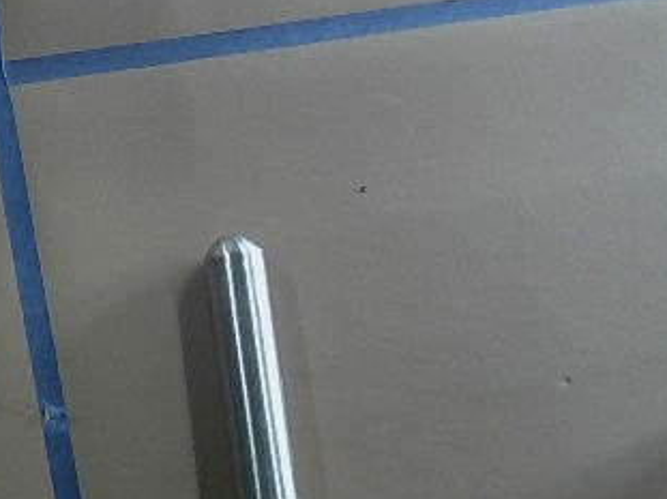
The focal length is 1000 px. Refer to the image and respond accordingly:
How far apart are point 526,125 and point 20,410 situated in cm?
23.5

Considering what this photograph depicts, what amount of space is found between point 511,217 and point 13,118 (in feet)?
0.67

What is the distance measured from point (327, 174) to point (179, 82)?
69 millimetres

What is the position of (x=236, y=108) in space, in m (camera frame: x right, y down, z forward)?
(-0.039, -0.056, 0.402)

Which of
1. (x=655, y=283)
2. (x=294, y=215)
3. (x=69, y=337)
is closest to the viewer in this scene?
(x=69, y=337)

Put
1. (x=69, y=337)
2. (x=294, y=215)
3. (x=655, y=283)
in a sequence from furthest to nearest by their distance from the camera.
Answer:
(x=655, y=283) → (x=294, y=215) → (x=69, y=337)

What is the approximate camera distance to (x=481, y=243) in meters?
0.42

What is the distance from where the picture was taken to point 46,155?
38.4cm

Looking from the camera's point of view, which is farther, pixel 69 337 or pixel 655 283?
pixel 655 283

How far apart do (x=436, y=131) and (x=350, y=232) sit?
0.182 ft

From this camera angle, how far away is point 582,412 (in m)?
0.41

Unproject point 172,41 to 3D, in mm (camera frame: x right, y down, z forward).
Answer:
(-64, -83, 400)

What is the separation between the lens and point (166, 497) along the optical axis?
37.7 centimetres

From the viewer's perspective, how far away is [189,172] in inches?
15.55

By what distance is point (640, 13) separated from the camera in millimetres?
443

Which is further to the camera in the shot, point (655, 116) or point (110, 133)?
point (655, 116)

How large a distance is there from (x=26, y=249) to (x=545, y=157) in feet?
0.70

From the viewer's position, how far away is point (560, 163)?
42.7cm

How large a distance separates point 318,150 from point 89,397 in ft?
0.44

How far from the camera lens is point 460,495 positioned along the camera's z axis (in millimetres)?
401

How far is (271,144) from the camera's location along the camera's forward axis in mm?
403

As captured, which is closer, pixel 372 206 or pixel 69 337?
pixel 69 337

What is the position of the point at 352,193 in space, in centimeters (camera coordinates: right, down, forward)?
(0.8, -2.2, 40.7)
